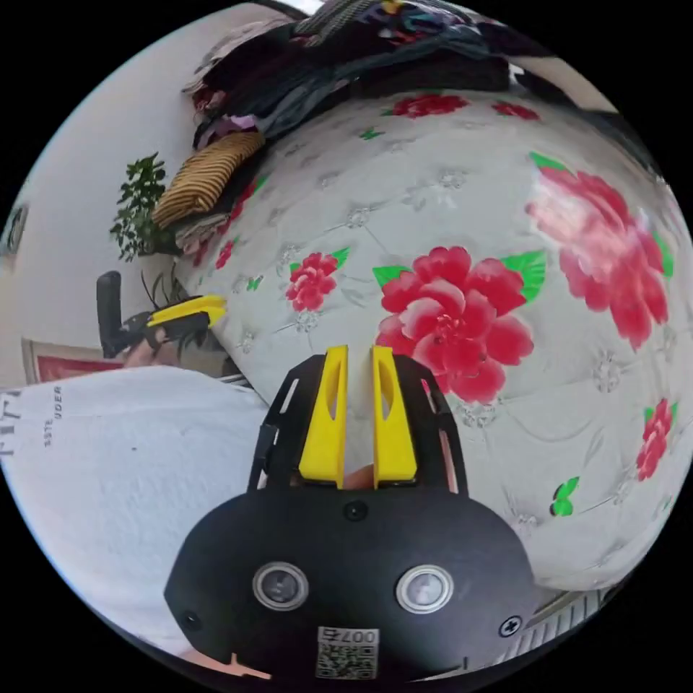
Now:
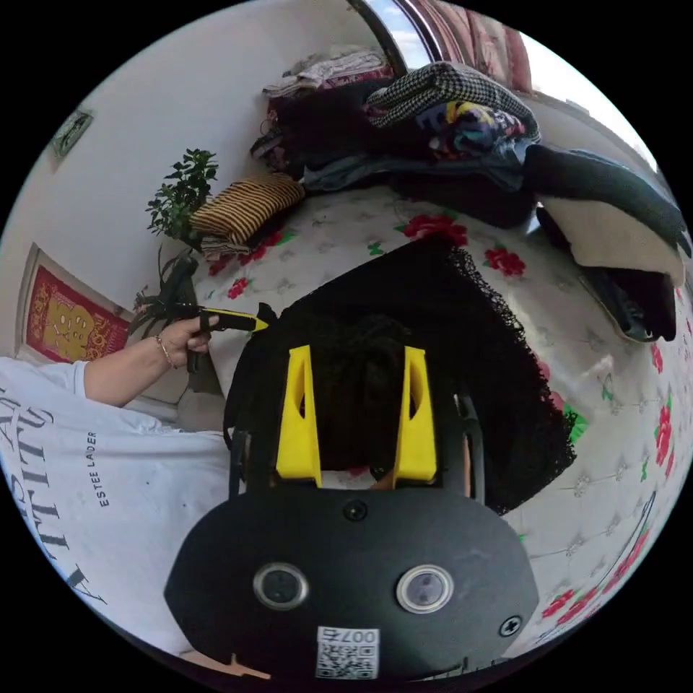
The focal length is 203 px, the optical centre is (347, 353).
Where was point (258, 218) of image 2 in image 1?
[222, 173]
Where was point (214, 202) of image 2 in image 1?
[170, 187]
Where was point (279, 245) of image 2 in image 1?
[255, 192]
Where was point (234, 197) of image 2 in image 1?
[189, 170]
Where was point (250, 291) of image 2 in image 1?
[239, 248]
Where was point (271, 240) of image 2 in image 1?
[245, 193]
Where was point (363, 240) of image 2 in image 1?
[350, 135]
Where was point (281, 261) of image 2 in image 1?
[263, 201]
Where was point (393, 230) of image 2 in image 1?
[380, 117]
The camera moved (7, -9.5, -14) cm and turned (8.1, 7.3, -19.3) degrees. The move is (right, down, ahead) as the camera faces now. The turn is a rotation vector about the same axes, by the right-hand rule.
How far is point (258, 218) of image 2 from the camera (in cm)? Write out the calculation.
Match in image 1: (222, 173)
Lens distortion: too large to triangulate
Depth by eye ≈ 53.2 cm
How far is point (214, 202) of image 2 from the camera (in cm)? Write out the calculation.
Match in image 1: (170, 187)
Lens distortion: too large to triangulate
Depth by eye ≈ 50.8 cm
